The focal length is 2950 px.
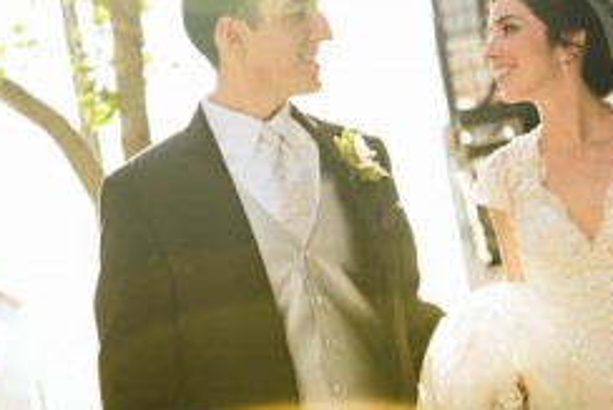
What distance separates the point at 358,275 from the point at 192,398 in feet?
1.56

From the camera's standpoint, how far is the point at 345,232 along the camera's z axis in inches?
262

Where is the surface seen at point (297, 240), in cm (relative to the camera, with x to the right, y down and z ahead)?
(-2, 8, 662)

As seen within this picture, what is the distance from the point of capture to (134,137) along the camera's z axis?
1959 centimetres

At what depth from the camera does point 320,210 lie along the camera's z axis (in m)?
6.64

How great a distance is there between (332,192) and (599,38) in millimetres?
1060

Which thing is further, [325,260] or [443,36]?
[443,36]

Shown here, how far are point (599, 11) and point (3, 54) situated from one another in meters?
13.5

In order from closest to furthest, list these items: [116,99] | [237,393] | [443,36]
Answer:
[237,393], [116,99], [443,36]

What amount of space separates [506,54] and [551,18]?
0.15m

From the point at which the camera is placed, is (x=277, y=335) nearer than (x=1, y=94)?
Yes

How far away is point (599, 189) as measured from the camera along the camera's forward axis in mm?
7313

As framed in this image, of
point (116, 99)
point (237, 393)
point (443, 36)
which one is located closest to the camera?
point (237, 393)

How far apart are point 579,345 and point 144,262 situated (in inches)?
48.6

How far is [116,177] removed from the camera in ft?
21.9

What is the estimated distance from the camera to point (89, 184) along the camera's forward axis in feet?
66.2

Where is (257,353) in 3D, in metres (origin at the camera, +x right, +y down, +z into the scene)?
(-0.11, 0.33, 6.48)

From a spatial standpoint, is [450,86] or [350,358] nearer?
[350,358]

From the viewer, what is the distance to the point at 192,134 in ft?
22.0

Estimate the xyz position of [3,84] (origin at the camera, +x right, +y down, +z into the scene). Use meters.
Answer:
(-2.11, -0.84, 20.52)

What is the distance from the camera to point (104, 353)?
645 cm

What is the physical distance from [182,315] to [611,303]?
3.94 feet

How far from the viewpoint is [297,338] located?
6.52 metres
